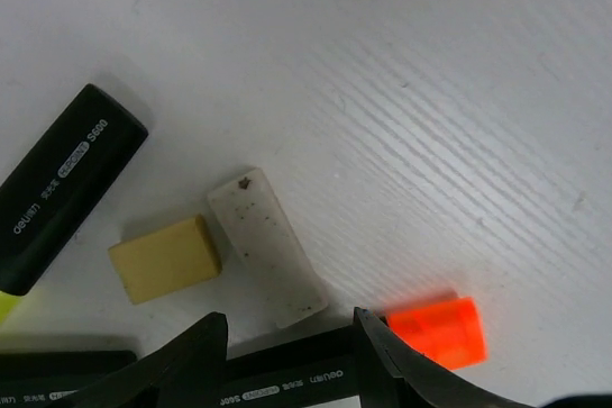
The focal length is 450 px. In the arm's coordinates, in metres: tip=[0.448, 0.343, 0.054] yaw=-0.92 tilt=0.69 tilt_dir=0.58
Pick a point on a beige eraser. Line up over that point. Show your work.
Beige eraser: pixel (157, 264)
Spot straight below the gripper: (289, 311)
Error right in the image ≈ -0.044 m
Error up in the image ≈ 0.018 m
Image right, in the arm's axes = (cos(yaw), sin(yaw)) = (cos(-0.92), sin(-0.92)) = (0.606, -0.796)
Image up, in the arm's axes = (-sin(yaw), cos(yaw)) = (0.796, 0.606)
Move = error right × image right + error up × image up = -0.044 × (0.606, -0.796) + 0.018 × (0.796, 0.606) = (-0.012, 0.046) m
Goal = tip + move = (0.448, 0.343) + (-0.012, 0.046) = (0.436, 0.389) m
Length of the move = √((-0.012)² + 0.046²) = 0.048 m
Already lined up (within 0.02 m)? 0.048 ≥ 0.02, so no
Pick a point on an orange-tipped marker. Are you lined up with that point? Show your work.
Orange-tipped marker: pixel (444, 332)
Spot straight below the gripper: (289, 311)
Error right in the image ≈ 0.055 m
Error up in the image ≈ -0.008 m
Image right, in the arm's axes = (cos(yaw), sin(yaw)) = (cos(-0.92), sin(-0.92)) = (0.606, -0.796)
Image up, in the arm's axes = (-sin(yaw), cos(yaw)) = (0.796, 0.606)
Move = error right × image right + error up × image up = 0.055 × (0.606, -0.796) + (-0.008) × (0.796, 0.606) = (0.027, -0.049) m
Goal = tip + move = (0.448, 0.343) + (0.027, -0.049) = (0.475, 0.294) m
Length of the move = √(0.027² + (-0.049)²) = 0.056 m
Lined up (within 0.02 m)? 0.056 ≥ 0.02, so no
